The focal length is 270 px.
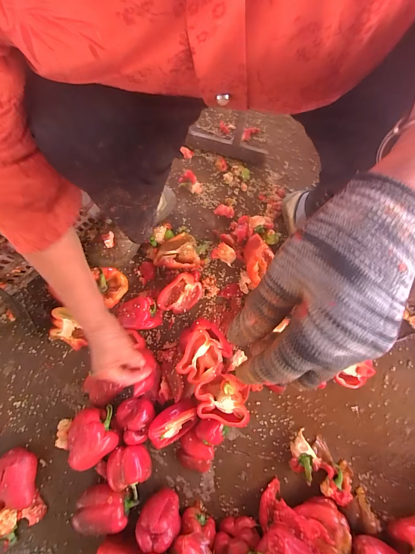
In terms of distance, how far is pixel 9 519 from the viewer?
1.832ft

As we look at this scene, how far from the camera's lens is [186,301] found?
64.9 cm

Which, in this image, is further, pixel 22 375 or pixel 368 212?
pixel 22 375

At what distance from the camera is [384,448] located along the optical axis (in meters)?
0.606

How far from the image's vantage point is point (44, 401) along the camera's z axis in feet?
2.041

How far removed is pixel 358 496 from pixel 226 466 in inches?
11.15

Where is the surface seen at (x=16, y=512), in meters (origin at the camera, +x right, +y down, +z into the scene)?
(-0.395, 0.485, 0.566)

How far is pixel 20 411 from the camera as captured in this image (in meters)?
0.621

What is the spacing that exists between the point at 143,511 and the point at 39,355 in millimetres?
400

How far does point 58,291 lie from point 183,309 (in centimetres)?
31.5

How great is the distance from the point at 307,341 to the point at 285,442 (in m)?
0.589

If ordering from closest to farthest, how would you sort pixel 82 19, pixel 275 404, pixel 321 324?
pixel 321 324 → pixel 82 19 → pixel 275 404

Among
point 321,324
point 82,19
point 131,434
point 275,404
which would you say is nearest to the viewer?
point 321,324

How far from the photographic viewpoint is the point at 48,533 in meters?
0.574

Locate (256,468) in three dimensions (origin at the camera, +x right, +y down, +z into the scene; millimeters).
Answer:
(107, 418, 601)

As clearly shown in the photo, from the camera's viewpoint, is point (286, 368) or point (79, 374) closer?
point (286, 368)

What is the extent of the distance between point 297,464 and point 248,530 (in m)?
0.153

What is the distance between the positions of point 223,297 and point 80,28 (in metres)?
0.536

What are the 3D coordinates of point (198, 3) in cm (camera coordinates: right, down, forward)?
(-0.5, -14.8, 14.8)

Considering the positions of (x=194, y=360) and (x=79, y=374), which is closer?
(x=194, y=360)

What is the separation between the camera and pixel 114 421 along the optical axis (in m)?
0.579

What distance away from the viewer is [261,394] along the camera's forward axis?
624 millimetres

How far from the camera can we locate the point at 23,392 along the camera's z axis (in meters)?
0.629
